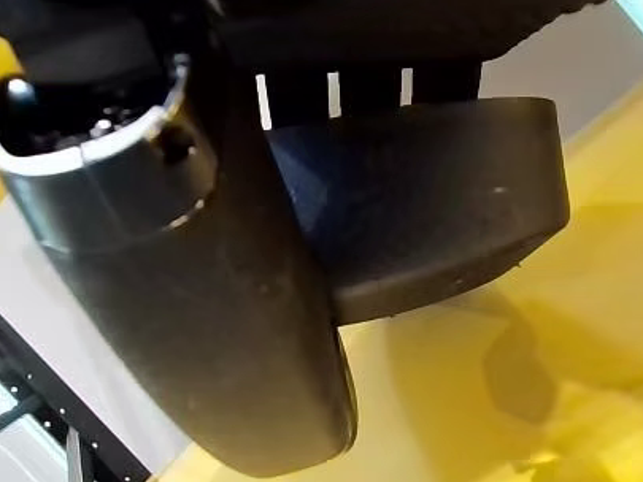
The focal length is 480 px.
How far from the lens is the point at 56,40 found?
0.051 meters

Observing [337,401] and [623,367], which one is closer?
[337,401]

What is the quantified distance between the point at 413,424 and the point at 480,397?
0.075ft

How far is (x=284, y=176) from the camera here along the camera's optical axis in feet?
0.243

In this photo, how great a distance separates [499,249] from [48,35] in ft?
0.215

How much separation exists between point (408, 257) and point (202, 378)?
0.114 feet

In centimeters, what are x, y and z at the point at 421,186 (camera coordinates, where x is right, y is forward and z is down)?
(1.6, 7.5, -0.8)

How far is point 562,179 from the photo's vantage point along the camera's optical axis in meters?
0.084

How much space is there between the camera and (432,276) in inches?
2.91

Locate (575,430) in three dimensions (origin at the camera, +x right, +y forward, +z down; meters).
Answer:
(0.057, 0.106, 0.043)

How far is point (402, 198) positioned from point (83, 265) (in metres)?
0.045

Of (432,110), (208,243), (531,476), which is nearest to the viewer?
(208,243)

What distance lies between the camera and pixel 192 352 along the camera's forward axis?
6.4 centimetres

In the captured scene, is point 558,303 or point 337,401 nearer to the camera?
point 337,401

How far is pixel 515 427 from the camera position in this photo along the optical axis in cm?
11.5

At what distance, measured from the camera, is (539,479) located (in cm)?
10.2

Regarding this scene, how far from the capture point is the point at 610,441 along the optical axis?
0.326 ft

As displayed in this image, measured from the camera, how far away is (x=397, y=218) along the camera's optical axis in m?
0.074

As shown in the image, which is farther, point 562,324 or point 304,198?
point 562,324

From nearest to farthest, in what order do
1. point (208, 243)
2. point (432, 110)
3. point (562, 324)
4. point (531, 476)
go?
point (208, 243), point (432, 110), point (531, 476), point (562, 324)

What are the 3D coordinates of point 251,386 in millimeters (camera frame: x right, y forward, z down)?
(-10, 68, 21)

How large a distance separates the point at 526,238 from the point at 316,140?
3.7 cm

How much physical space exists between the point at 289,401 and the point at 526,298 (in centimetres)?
11.0
